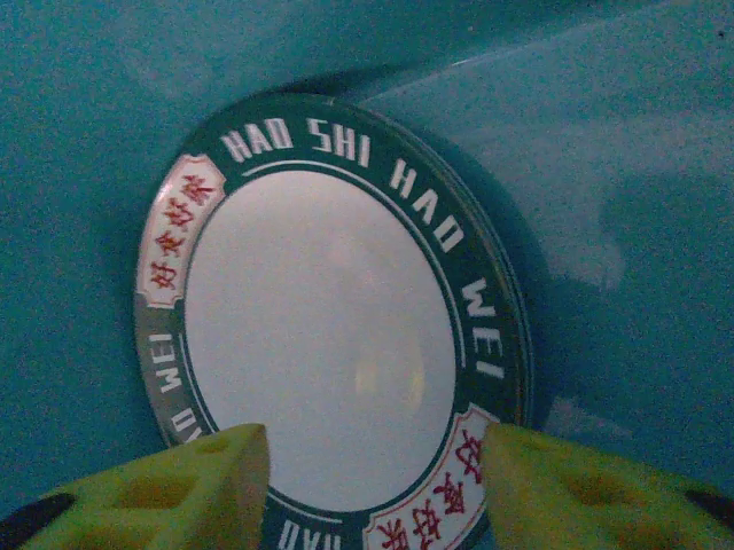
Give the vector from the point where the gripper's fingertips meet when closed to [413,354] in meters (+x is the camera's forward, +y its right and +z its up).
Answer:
(0.053, 0.013, 0.010)

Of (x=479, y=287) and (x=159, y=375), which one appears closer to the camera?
(x=479, y=287)

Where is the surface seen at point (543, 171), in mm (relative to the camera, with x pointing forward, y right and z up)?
(131, 51, 32)

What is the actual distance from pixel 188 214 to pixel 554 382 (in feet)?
0.50

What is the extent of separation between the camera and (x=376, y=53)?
139 mm

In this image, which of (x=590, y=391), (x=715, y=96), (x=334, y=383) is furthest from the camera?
(x=334, y=383)

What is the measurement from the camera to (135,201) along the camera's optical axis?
0.657ft

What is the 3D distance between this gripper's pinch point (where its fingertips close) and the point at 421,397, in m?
0.06

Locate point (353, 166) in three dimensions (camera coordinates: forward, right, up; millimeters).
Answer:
(141, -5, 36)

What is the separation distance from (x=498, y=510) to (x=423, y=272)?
72 millimetres

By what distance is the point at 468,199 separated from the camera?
0.12 meters

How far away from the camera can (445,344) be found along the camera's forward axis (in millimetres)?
138

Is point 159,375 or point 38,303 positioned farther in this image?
point 159,375

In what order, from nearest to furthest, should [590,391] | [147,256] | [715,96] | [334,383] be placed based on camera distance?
[715,96] → [590,391] → [334,383] → [147,256]

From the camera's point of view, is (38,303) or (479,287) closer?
(479,287)

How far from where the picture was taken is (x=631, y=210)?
0.12 meters

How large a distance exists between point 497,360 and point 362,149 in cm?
7.4

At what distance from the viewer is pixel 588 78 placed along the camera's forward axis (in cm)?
12.2

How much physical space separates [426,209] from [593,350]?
63mm

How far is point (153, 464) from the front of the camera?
73 millimetres

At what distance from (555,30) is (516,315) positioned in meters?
0.08

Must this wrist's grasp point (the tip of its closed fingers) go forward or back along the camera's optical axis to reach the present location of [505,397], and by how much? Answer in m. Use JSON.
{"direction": "forward", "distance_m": 0.034}

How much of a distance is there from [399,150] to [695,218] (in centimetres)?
7.9

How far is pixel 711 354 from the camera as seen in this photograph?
114 mm

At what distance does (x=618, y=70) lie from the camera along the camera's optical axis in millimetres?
118

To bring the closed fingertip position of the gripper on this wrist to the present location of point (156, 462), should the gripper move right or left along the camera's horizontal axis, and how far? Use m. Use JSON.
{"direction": "left", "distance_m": 0.036}

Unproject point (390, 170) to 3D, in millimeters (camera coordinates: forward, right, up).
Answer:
(133, 6, 32)
